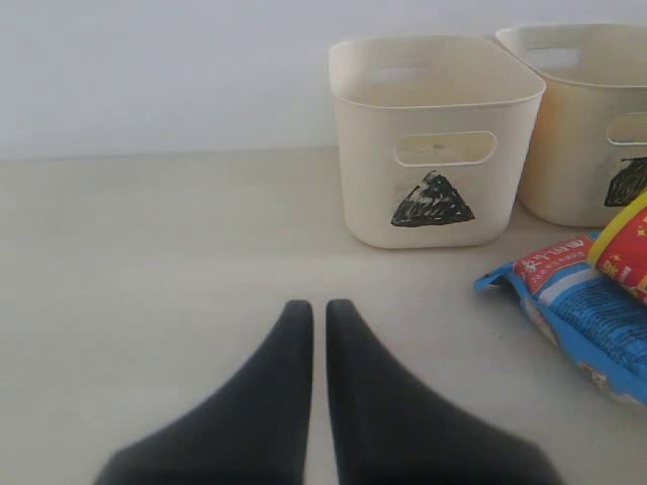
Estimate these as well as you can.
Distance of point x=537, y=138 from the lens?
The depth is 0.455 metres.
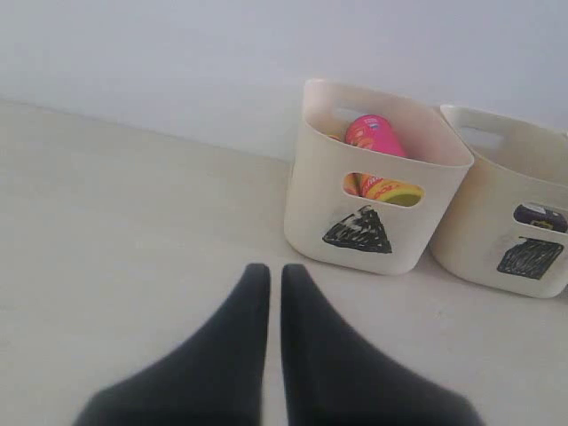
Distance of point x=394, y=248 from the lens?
The depth is 0.451 metres.
